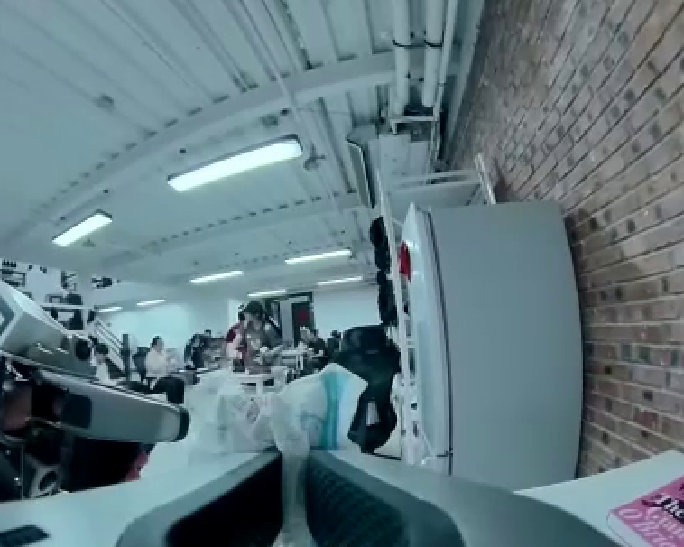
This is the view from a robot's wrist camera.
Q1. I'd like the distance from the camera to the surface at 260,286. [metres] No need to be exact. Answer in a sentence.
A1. Along the camera's viewing axis, the surface at 260,286 is 4.44 m out.

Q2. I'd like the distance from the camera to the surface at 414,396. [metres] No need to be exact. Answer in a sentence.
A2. Along the camera's viewing axis, the surface at 414,396 is 1.38 m out.

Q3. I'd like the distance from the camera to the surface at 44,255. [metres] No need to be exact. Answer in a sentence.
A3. Along the camera's viewing axis, the surface at 44,255 is 2.62 m out.

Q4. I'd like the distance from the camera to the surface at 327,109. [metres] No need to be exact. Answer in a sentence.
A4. Along the camera's viewing axis, the surface at 327,109 is 2.28 m out.

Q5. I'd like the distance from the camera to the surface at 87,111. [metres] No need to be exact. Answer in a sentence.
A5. Along the camera's viewing axis, the surface at 87,111 is 1.49 m out.

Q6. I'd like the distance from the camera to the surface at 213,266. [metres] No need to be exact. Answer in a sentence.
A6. Along the camera's viewing axis, the surface at 213,266 is 4.00 m out.

